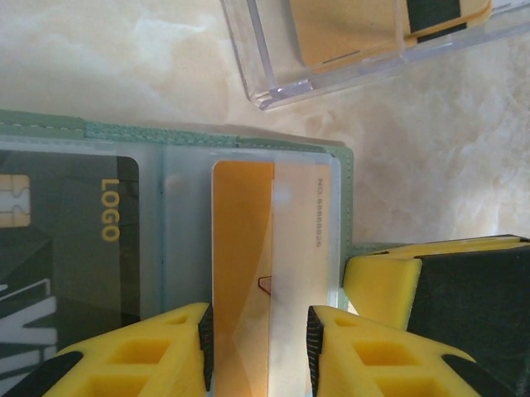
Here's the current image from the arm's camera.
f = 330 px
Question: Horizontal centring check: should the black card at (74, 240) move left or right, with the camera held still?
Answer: Right.

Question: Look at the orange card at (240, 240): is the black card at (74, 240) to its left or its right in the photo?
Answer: Left.

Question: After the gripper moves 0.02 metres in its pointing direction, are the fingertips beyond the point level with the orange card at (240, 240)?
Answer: Yes.

